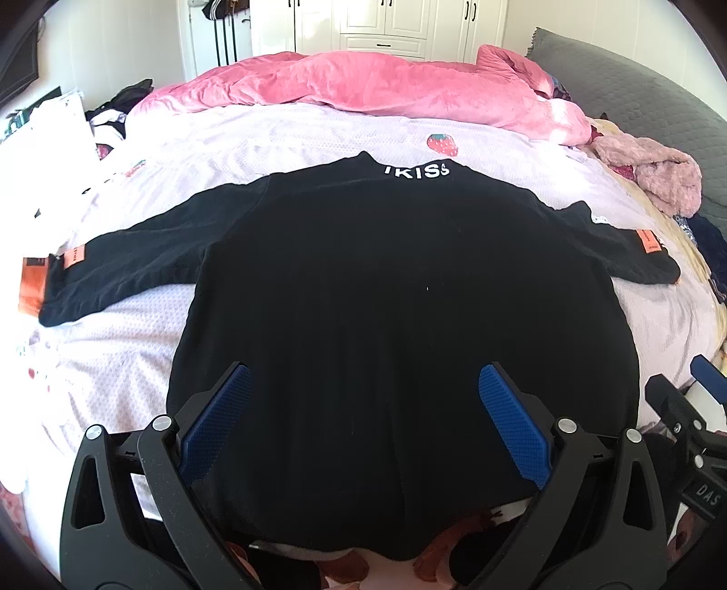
depth reading for the point at (211, 481) = 12.6 centimeters
measured distance the point at (211, 481) to the point at (478, 476) = 17.0 centimeters
distance from the point at (148, 227) to the point at (464, 144) = 51.6 centimeters
shallower of the point at (478, 476) and the point at (585, 309) = the point at (478, 476)
closer: the point at (254, 363) or the point at (464, 144) = the point at (254, 363)
measured distance the point at (585, 309) to the point at (477, 398) = 16.0 centimeters
estimated depth of the point at (148, 227) = 26.3 centimeters
range to the point at (477, 398) = 17.1 centimeters
